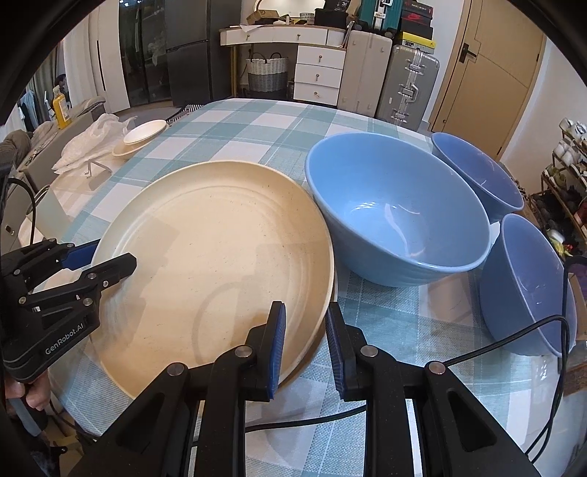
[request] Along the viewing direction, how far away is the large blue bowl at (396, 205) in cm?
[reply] 25 cm
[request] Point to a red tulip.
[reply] can't see any red tulip
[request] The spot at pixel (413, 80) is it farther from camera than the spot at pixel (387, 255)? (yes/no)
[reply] yes
